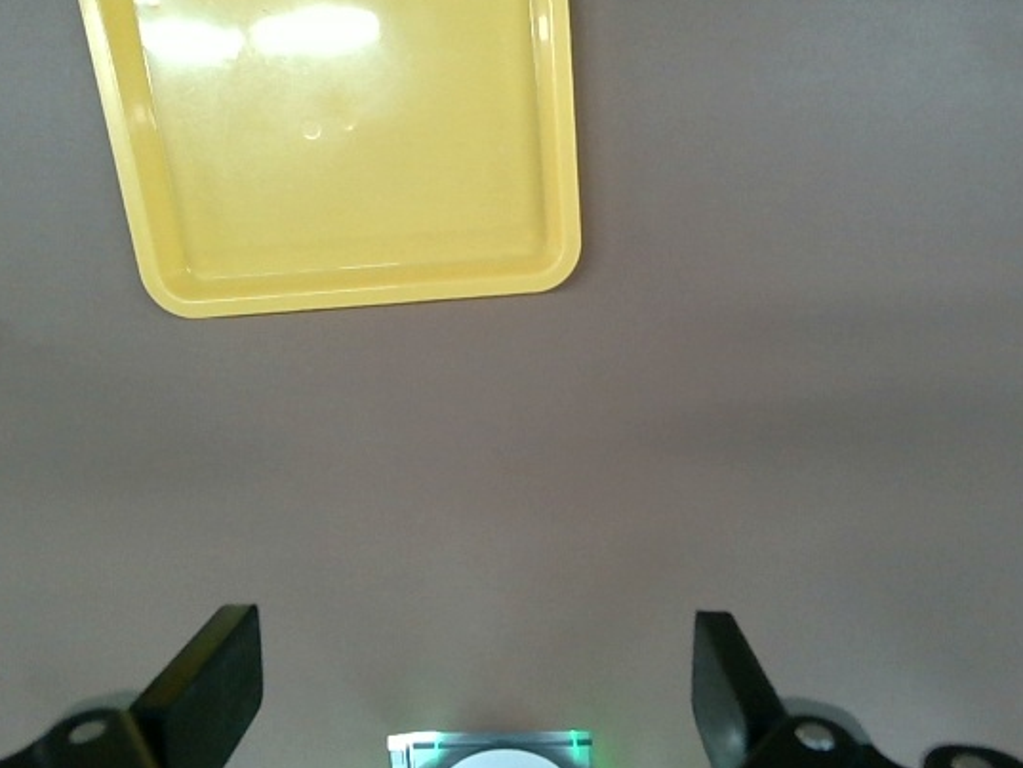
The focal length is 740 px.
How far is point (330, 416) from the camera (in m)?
0.62
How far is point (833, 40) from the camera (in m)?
0.54
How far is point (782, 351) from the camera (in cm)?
60.4
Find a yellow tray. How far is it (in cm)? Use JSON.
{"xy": [340, 94], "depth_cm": 54.5}
